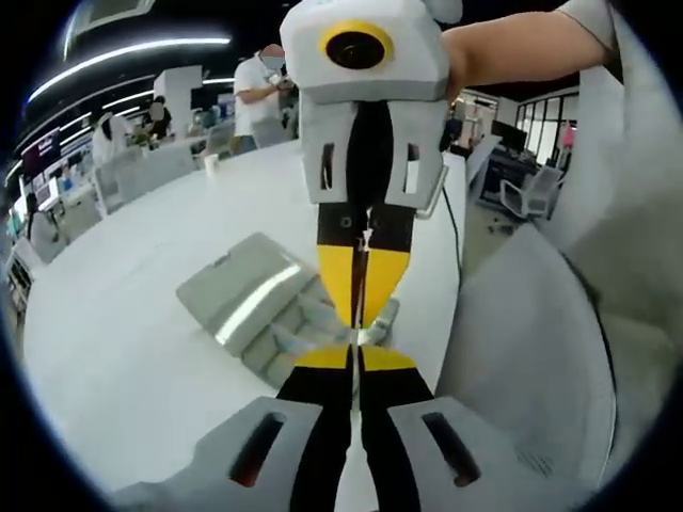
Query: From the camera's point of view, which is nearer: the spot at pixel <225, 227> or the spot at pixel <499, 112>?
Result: the spot at pixel <225, 227>
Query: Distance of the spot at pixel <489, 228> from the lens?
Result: 2144 millimeters
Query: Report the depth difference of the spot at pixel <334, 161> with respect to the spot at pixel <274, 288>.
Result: -165 millimeters
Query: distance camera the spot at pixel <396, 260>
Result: 107 millimeters
